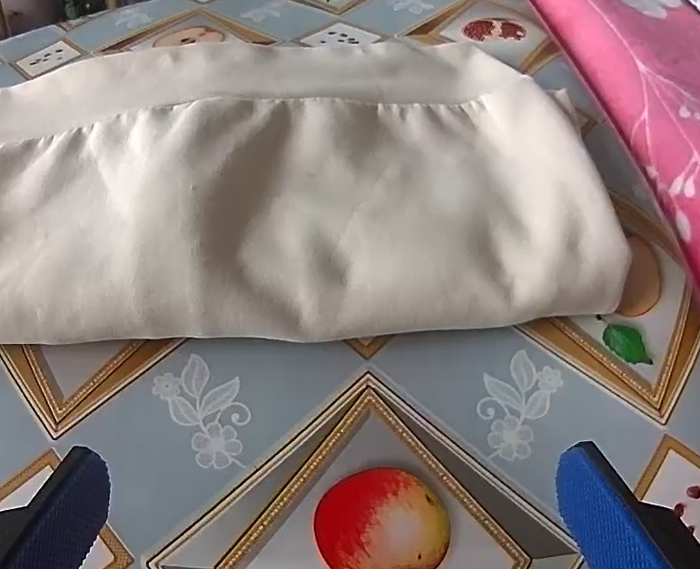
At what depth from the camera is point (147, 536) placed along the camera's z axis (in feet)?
0.672

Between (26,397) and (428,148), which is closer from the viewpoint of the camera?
(26,397)

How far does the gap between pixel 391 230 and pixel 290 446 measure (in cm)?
11.6

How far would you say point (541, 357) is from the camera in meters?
0.275

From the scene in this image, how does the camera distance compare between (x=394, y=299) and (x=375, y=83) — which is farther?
(x=375, y=83)

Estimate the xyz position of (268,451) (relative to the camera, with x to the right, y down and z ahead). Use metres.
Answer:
(-0.035, 0.073, 0.236)

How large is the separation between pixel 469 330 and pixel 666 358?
112 mm

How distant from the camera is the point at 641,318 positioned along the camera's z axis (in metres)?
0.282

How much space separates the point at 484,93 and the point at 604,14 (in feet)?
0.908

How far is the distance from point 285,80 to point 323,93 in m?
0.029

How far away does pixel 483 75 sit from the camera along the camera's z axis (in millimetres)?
399

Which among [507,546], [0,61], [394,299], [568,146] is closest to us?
[507,546]

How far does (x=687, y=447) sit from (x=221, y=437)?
22.6 centimetres

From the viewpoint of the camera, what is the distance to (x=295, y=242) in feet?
0.889

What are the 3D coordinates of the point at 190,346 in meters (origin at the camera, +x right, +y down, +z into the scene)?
(-0.079, 0.030, 0.269)

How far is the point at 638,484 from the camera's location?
227 mm

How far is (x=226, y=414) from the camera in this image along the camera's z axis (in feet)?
0.810

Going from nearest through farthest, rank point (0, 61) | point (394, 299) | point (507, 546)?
point (507, 546), point (394, 299), point (0, 61)

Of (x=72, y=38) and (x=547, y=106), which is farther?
(x=72, y=38)

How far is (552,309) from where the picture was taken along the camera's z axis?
0.268 m

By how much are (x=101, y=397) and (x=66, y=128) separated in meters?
0.196

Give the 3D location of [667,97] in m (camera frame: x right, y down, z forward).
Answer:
(0.285, -0.169, 0.426)

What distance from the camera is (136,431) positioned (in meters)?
0.236
